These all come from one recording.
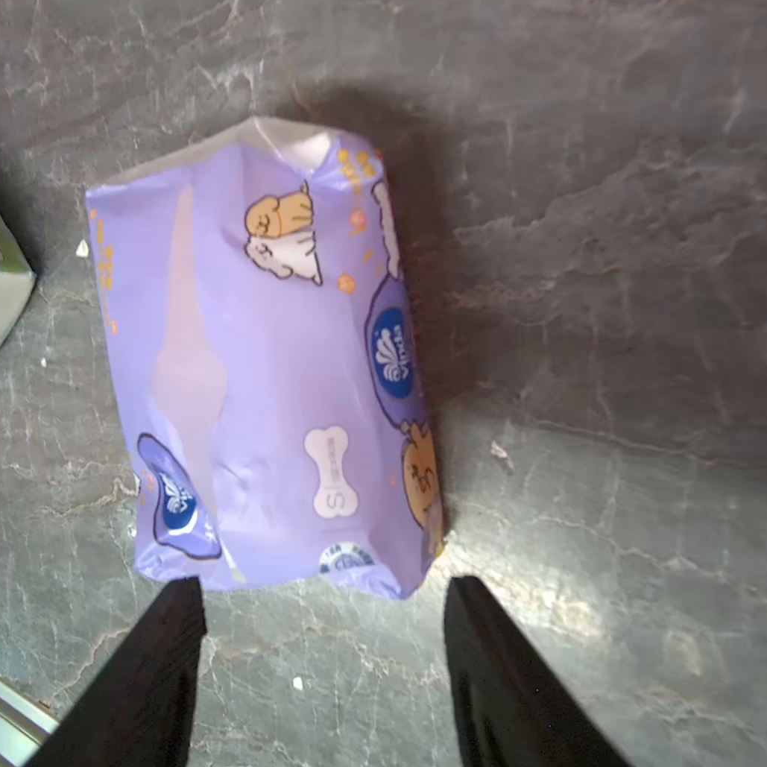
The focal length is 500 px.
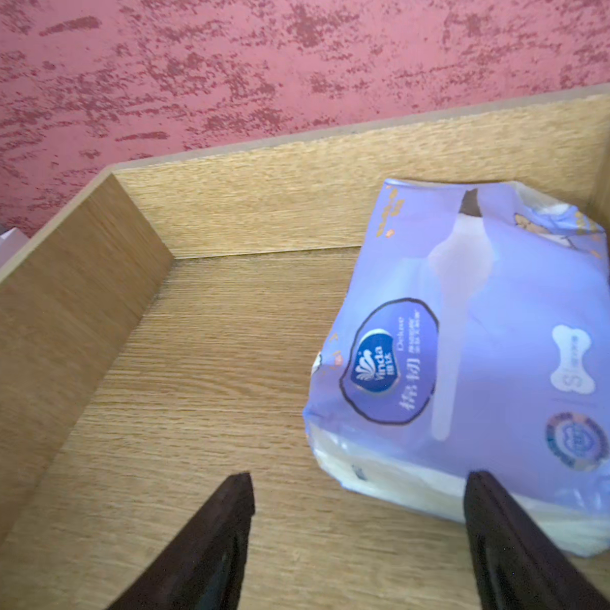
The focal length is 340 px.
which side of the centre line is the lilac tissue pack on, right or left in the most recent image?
right

